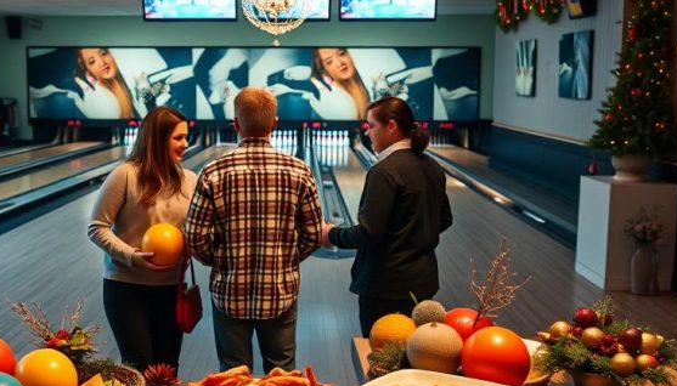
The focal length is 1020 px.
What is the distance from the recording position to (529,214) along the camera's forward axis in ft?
33.5

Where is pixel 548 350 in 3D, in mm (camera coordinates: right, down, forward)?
(414, 313, 2066)

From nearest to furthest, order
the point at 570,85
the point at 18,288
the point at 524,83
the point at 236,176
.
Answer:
1. the point at 236,176
2. the point at 18,288
3. the point at 570,85
4. the point at 524,83

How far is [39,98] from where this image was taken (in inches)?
727

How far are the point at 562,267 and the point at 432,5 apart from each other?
2296 millimetres

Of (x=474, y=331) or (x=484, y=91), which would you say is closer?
(x=474, y=331)

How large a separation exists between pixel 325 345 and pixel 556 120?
708cm

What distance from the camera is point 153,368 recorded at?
1974mm

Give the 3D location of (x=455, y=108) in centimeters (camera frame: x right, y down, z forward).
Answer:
(203, -148, 1827)

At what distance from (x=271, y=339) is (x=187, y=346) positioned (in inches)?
85.8

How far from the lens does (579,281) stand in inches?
280

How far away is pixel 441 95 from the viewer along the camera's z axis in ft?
59.7

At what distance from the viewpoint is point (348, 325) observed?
5.58 m

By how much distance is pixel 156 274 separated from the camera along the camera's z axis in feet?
10.1

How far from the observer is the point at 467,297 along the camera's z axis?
253 inches

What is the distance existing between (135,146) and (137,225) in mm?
263

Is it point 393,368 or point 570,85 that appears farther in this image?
point 570,85

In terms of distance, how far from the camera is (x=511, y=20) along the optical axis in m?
13.6

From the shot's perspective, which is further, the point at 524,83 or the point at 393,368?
the point at 524,83

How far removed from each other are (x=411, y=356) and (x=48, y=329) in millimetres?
723

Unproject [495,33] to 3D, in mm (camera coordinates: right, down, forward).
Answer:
(2653, -2721, 17839)

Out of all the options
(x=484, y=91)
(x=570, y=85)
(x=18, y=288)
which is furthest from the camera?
(x=484, y=91)

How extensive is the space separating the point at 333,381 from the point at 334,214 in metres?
6.09
